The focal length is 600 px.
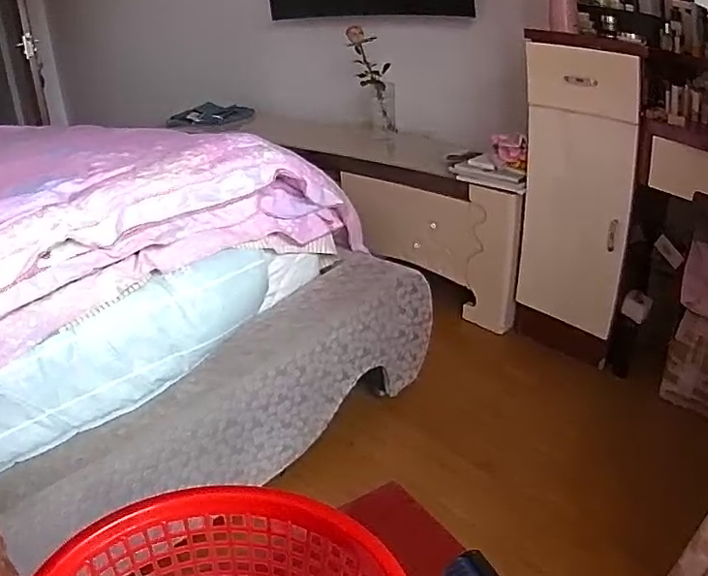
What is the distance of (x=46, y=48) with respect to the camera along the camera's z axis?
3607 mm

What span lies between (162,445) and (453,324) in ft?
3.216

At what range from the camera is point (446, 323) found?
63.98 inches

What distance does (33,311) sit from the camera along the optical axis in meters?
0.750

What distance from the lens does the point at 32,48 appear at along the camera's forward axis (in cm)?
322.9

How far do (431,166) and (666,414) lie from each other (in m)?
0.893

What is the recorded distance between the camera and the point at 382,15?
1.930m

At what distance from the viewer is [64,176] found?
3.049 feet

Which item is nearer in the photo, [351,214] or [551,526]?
[551,526]

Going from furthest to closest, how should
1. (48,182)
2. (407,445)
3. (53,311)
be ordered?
(407,445) > (48,182) > (53,311)

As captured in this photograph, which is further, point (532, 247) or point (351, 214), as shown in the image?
point (532, 247)

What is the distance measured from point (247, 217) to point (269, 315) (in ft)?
0.587

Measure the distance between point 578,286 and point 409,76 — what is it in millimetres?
951

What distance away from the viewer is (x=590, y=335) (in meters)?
1.434

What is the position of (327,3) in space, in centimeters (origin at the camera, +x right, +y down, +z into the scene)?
(-3.7, -104.7, 202.9)

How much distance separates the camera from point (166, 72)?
294.0 cm

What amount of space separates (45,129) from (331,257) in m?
1.126

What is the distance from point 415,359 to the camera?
4.272ft

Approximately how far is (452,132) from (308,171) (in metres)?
0.958

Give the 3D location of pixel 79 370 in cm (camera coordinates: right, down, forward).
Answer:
(-39.4, 11.4, 79.3)

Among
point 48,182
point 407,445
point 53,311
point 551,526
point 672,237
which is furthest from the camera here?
point 672,237

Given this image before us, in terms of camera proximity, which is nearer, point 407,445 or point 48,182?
point 48,182

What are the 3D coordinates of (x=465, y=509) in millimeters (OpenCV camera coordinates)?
(215, 385, 1018)
